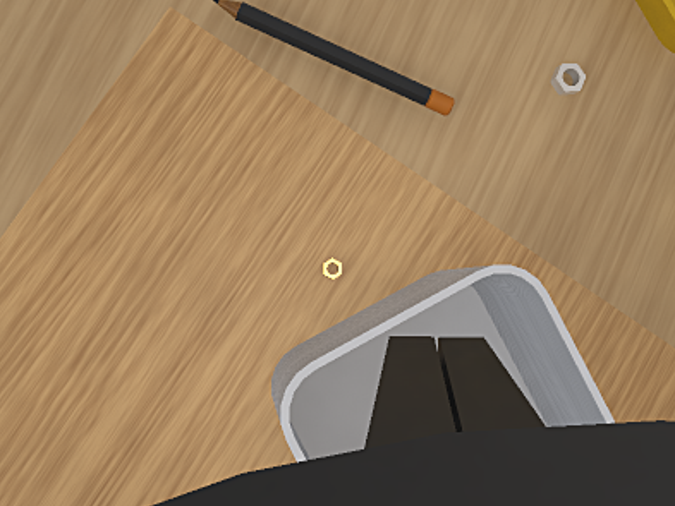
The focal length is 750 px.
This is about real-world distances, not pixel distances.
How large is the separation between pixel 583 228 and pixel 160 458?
26.1 centimetres

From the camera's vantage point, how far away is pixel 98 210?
0.391 meters

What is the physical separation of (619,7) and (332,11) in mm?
171

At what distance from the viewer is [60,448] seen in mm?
383

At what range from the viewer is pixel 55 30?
0.393 m

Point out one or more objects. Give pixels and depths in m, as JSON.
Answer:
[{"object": "pencil", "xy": [337, 55], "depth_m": 0.401}, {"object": "nut", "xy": [339, 268], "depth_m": 0.400}]

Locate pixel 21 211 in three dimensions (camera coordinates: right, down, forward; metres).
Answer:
(-0.159, -0.021, 0.386)

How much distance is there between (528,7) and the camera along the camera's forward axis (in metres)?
0.428

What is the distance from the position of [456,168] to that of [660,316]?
0.147 m

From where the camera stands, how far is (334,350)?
0.314m

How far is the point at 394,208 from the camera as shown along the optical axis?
16.18 inches

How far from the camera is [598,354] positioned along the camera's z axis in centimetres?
42.2

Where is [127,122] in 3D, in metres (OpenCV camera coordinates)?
(-0.109, -0.068, 0.395)

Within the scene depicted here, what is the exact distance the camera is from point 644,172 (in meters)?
0.432

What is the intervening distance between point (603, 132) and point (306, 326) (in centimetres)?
20.4
